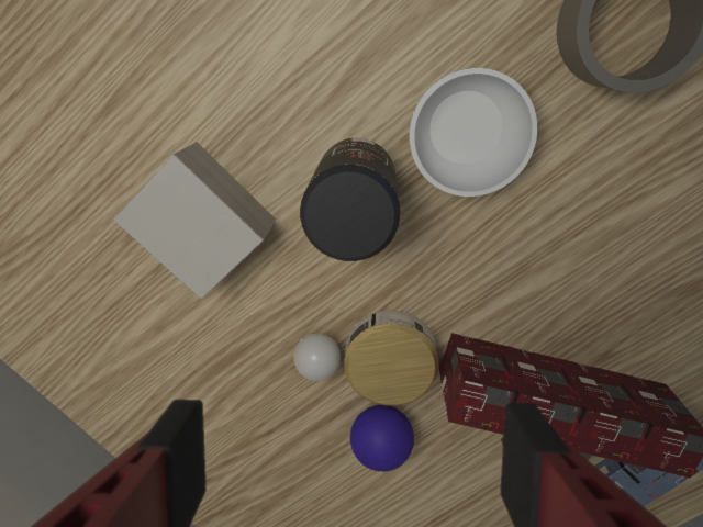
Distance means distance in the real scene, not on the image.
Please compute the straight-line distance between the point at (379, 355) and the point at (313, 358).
5.8 cm
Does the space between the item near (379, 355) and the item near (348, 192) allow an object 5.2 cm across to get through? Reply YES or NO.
YES
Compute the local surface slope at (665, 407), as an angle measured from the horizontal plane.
90 deg
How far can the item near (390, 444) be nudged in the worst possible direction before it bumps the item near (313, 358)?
5.0 cm
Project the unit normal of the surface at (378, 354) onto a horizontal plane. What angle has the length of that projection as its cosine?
90 deg
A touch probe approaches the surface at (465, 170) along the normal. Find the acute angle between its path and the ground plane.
40 deg
